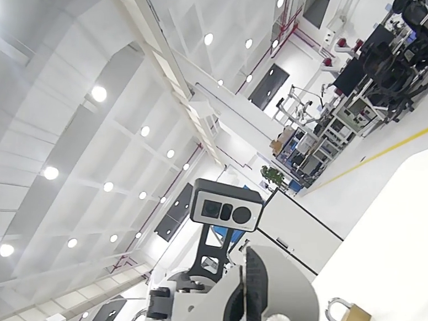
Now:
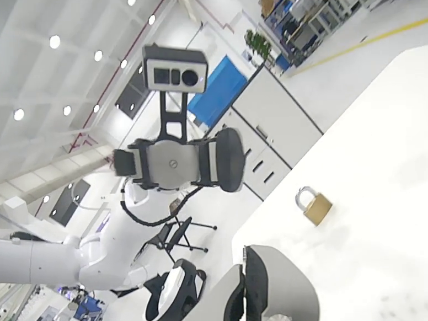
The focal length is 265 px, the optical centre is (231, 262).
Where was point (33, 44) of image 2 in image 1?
[91, 188]
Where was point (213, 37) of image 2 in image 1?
[235, 174]
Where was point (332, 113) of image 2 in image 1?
[348, 221]
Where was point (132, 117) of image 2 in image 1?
[167, 240]
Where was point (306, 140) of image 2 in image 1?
[327, 246]
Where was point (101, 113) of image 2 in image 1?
[142, 238]
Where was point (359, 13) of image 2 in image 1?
[354, 141]
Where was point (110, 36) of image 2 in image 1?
[153, 181]
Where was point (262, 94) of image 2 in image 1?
[279, 212]
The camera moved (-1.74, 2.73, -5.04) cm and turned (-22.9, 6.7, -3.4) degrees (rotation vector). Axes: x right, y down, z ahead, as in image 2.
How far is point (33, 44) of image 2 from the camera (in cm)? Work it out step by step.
In image 1: (91, 188)
Lens distortion: too large to triangulate
Estimated depth ~ 338.4 cm
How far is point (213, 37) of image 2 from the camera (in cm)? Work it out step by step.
In image 1: (235, 174)
Lens distortion: too large to triangulate
Estimated depth ~ 536.5 cm
